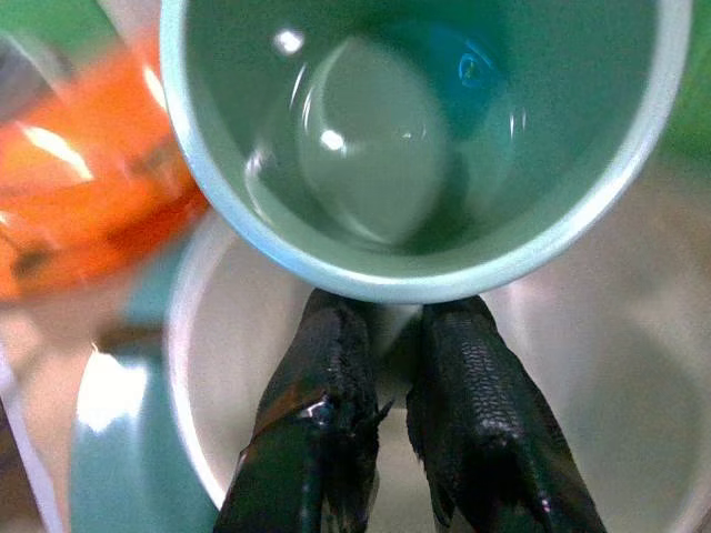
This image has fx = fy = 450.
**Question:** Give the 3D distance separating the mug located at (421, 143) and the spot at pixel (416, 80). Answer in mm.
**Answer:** 16

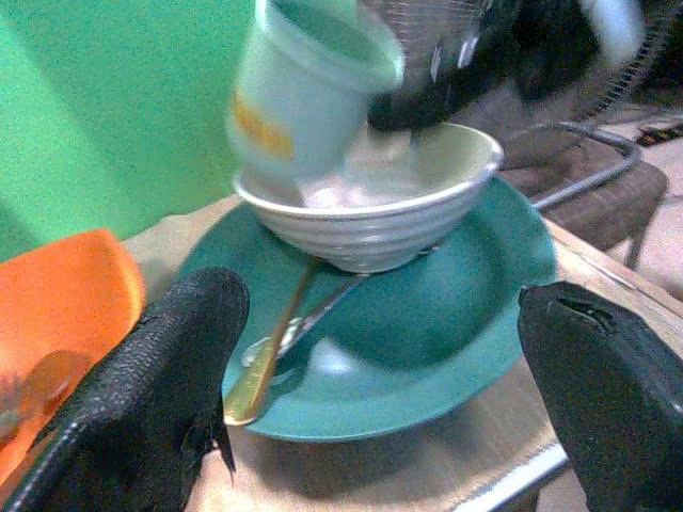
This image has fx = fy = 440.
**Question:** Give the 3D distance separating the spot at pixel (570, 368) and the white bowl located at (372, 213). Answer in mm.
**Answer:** 123

